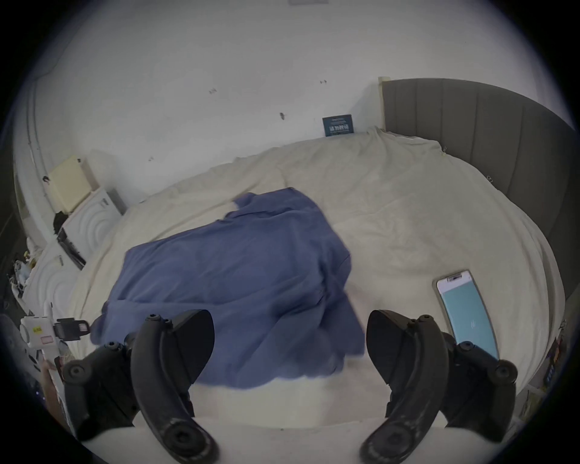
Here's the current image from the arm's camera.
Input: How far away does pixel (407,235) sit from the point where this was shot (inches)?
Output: about 9.7 in
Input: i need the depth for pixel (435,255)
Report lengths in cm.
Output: about 20.6 cm
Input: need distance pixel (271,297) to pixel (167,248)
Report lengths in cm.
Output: about 33.4 cm
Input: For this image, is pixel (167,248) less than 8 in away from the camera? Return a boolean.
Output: false
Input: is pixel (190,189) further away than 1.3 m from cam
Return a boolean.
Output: false
